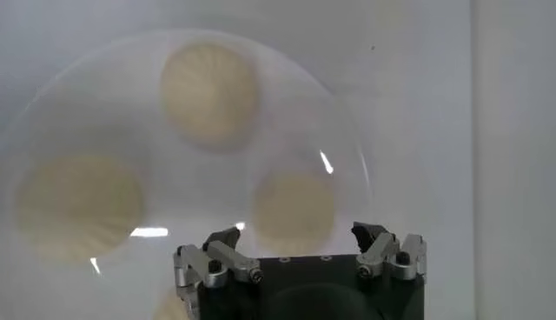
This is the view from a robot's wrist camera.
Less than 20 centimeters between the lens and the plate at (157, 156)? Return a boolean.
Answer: false
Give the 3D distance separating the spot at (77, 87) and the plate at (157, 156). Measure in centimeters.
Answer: Close to 8.5 centimeters.
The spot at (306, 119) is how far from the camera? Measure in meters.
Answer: Depth: 0.295 meters.
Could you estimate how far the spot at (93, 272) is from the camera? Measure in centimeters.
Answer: 23.6 centimeters from the camera.
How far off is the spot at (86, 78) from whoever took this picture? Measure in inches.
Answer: Depth: 9.4 inches.
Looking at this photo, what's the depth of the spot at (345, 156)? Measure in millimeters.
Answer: I'd say 309 millimeters.
